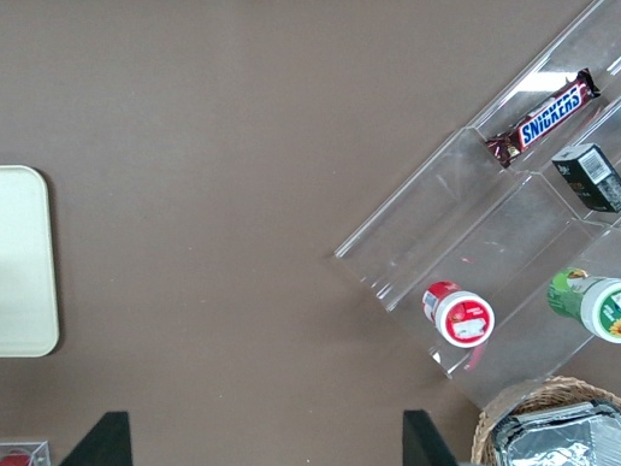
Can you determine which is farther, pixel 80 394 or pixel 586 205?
pixel 80 394

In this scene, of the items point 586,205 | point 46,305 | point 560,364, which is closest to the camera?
point 586,205

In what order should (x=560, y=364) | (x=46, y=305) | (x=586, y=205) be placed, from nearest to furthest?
(x=586, y=205) → (x=560, y=364) → (x=46, y=305)

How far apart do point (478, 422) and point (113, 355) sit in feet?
1.60

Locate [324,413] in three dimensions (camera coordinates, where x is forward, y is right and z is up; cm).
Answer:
(64.0, 1.9, -24.5)

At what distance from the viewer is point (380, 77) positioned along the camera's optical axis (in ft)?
1.95

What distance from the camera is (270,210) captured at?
24.21 inches

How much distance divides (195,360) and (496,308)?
402 mm

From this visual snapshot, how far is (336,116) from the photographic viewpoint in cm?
60.0

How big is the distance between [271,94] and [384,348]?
35.8 cm

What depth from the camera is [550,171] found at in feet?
1.94

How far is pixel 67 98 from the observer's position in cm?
60.6

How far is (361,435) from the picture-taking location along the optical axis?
645 millimetres

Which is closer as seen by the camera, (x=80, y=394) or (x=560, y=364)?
(x=560, y=364)

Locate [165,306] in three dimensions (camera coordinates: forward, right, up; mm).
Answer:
(630, -194, -98)

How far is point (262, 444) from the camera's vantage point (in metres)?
0.65

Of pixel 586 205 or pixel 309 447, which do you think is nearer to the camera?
pixel 586 205

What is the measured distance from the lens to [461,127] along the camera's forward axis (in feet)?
1.96

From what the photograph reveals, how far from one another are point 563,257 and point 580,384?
155 millimetres

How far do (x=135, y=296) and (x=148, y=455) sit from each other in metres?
0.23

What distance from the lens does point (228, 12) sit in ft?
1.94

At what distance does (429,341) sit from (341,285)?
131 millimetres

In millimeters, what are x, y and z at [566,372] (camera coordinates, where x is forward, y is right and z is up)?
(627, 333, -182)
